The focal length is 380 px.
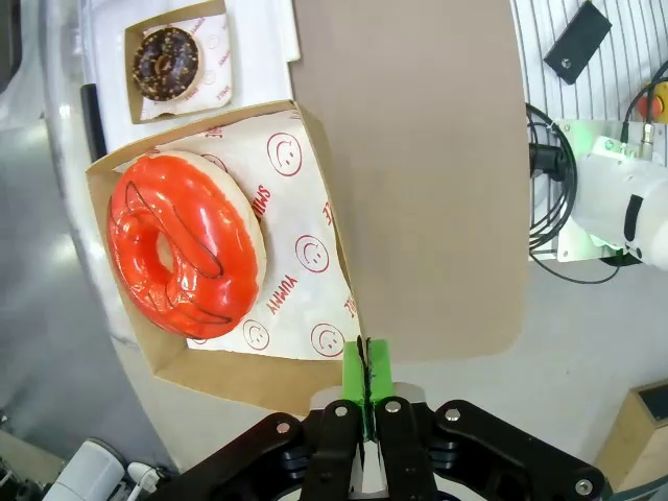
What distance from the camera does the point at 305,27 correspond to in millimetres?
375

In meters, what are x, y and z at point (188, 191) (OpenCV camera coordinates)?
(-0.054, -0.024, 0.134)

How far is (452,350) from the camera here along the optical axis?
507 mm

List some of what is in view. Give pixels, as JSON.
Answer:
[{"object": "glossy red-glazed ring donut", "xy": [183, 249]}]

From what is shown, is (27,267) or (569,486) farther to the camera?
(27,267)

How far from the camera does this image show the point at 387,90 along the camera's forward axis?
39.4 centimetres

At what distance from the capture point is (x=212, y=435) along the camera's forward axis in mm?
1933

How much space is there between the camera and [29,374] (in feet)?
6.86

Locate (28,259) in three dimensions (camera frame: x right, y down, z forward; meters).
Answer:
(-1.758, 0.020, 1.682)

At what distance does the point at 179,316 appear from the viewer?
155mm

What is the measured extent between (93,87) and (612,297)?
1717 mm

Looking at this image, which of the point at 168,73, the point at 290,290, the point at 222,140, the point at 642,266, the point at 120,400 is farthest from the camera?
the point at 120,400

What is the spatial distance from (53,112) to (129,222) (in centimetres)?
23.4

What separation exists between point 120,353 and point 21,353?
114.8cm

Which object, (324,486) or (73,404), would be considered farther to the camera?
(73,404)

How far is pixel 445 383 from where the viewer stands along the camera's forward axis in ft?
4.92

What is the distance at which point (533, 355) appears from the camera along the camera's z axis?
1398 millimetres

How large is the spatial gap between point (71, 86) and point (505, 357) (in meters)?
1.60
